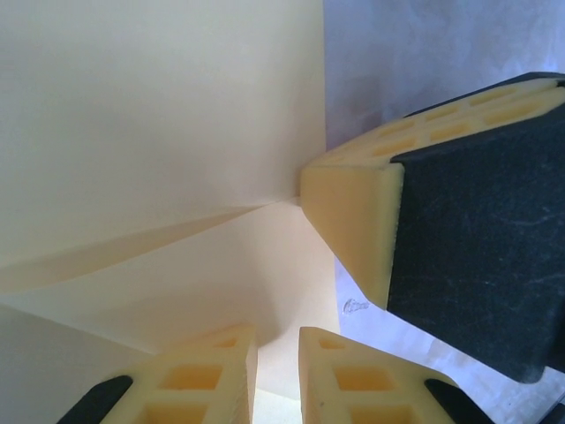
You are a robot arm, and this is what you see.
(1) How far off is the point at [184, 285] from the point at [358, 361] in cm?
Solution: 4.7
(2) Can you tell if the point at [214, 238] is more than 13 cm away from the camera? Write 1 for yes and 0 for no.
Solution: 0
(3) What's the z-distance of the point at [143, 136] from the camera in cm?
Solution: 7.7
